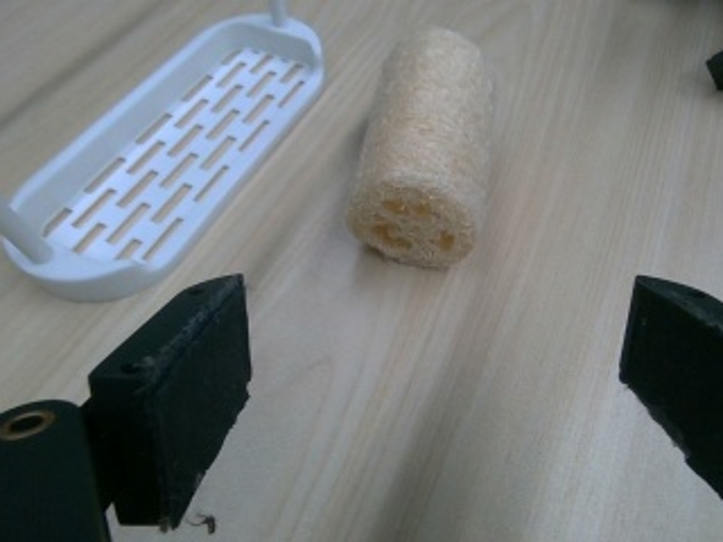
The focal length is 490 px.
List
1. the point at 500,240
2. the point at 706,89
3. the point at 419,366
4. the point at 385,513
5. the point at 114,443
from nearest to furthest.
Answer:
1. the point at 114,443
2. the point at 385,513
3. the point at 419,366
4. the point at 500,240
5. the point at 706,89

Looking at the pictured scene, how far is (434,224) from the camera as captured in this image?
0.160 metres

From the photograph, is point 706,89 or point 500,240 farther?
point 706,89

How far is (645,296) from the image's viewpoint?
3.32 inches

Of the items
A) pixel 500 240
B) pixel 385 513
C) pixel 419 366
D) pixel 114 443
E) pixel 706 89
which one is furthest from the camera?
pixel 706 89

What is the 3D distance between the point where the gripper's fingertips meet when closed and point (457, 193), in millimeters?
52

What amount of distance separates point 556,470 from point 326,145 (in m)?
0.161

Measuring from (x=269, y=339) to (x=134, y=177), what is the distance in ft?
0.334

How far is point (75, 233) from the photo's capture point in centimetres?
20.2

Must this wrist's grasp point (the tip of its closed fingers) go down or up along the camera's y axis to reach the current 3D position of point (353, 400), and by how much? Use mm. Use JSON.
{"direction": "down", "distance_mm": 35}

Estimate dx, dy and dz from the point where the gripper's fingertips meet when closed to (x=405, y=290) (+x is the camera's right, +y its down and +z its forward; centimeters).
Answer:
(0.0, 0.0, 7.0)

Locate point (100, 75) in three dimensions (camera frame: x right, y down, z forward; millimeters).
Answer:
(-133, -100, 259)

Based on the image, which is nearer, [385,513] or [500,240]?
[385,513]

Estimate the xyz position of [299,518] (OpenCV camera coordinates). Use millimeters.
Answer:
(-18, 72, 143)

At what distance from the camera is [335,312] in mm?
179

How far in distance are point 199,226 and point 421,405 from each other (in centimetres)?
11.1

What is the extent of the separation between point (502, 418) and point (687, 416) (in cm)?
8.3

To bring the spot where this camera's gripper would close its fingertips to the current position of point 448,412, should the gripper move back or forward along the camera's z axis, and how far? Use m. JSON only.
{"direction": "forward", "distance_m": 0.045}

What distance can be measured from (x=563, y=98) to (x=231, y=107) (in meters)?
0.162

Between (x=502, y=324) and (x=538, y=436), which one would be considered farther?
(x=502, y=324)

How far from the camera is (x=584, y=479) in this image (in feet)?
0.472

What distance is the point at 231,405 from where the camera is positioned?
0.087 meters

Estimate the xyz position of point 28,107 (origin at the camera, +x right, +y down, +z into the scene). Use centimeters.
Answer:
(-16.2, -8.0, 24.8)

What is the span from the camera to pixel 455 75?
0.570 feet

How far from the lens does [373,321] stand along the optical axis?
176 millimetres

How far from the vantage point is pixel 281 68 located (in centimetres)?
25.4

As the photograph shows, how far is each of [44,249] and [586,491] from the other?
194 mm
